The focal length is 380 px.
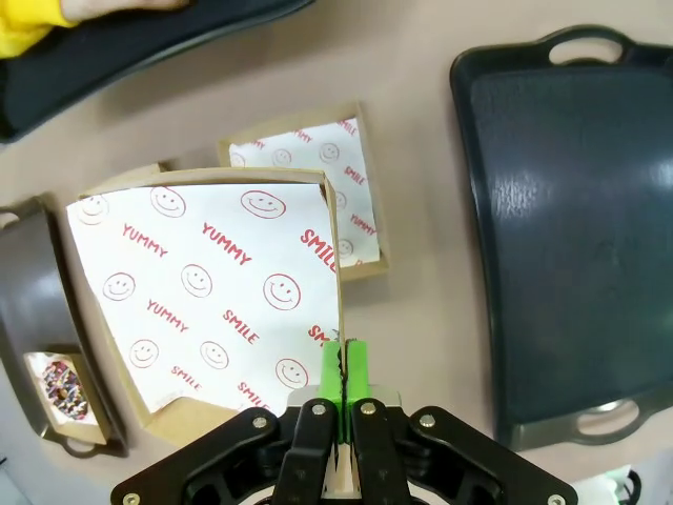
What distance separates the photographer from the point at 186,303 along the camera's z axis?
15.4 cm

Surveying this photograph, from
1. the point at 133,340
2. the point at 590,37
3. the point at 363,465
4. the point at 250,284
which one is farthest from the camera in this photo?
the point at 590,37

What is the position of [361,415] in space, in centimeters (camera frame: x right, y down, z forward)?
(0.7, 4.3, 10.2)

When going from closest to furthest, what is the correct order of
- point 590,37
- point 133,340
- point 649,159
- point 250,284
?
point 250,284 → point 133,340 → point 590,37 → point 649,159

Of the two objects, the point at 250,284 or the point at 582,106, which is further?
the point at 582,106

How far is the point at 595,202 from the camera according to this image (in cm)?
29.5

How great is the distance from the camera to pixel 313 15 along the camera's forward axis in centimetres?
30.9

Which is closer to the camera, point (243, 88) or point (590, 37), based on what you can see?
point (590, 37)

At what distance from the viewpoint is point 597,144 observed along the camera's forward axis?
28.4 centimetres

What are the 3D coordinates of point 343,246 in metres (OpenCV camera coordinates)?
(0.005, -0.014, 0.349)

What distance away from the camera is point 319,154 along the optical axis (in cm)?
33.4

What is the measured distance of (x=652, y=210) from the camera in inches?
11.21

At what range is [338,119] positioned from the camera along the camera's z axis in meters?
0.326

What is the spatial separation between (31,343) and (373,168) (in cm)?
59.2

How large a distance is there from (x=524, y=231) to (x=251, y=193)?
26.9 cm

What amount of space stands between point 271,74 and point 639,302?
43.5cm

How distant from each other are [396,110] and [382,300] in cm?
17.5

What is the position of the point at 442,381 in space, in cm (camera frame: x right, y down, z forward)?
(10.6, 12.2, 36.6)

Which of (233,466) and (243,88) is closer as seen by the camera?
(233,466)

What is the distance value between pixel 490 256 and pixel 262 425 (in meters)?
0.274

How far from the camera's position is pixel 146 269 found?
15.1 cm

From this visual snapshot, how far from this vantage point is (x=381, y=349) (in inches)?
14.51

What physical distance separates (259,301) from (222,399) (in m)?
0.064
